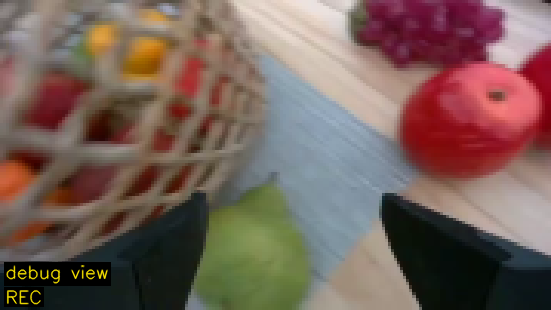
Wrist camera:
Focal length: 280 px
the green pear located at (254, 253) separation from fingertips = 57 mm.
